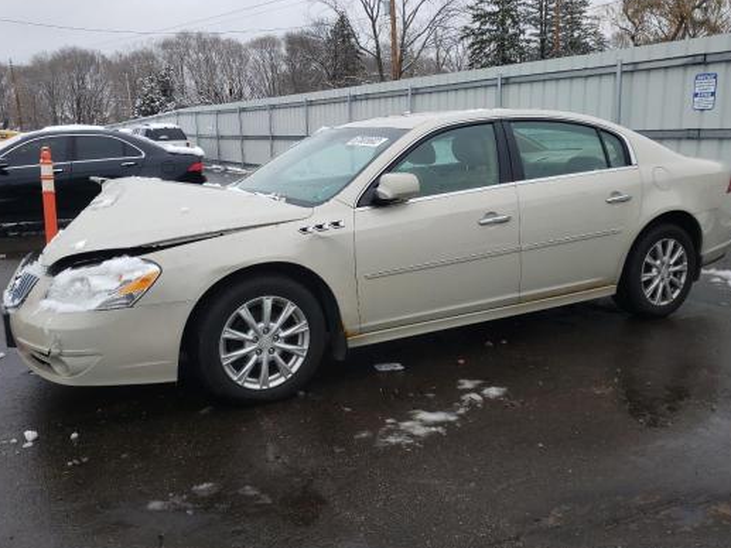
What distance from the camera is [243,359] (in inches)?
158

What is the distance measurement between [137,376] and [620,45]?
5694 cm

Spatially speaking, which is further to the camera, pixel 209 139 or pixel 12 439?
pixel 209 139

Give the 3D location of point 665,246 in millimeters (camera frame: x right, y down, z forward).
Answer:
(2235, -206, 5474)

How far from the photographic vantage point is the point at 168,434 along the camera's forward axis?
377 cm

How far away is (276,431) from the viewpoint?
376 centimetres

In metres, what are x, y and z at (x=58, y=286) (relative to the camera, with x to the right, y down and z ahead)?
(-1.57, 0.06, 3.78)

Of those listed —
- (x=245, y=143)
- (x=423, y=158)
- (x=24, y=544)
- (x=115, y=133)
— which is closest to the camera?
(x=24, y=544)

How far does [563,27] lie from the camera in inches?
2266

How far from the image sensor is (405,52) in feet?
187

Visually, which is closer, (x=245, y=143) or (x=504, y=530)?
(x=504, y=530)

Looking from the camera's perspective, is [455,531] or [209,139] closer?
[455,531]

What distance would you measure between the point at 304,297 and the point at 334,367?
32.1 inches

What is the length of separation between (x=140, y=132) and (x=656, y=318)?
25.0 meters

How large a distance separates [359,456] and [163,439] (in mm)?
1019

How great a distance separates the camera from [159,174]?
10942mm

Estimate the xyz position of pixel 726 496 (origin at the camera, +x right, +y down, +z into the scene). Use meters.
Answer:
(1.51, 0.93, 3.06)

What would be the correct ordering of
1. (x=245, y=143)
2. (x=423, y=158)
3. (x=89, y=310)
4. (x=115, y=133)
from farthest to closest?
(x=245, y=143) > (x=115, y=133) > (x=423, y=158) > (x=89, y=310)

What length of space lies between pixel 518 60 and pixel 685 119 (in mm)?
44812

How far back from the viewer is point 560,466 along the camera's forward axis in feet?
11.0

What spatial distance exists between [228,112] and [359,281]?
902 inches

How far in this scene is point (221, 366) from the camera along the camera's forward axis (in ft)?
12.8

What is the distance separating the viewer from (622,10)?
179ft
